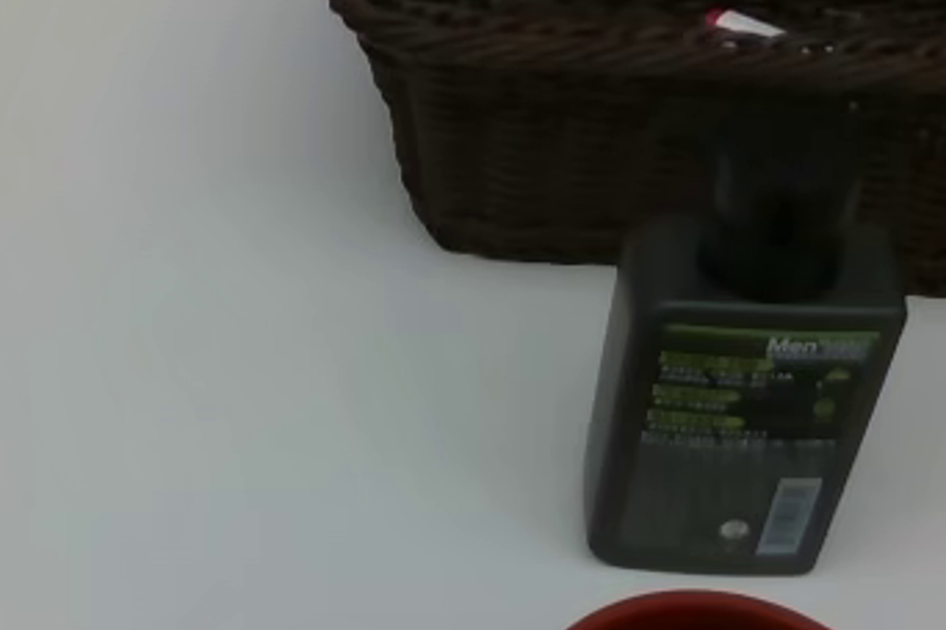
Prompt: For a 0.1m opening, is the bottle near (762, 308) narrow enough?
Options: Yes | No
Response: Yes

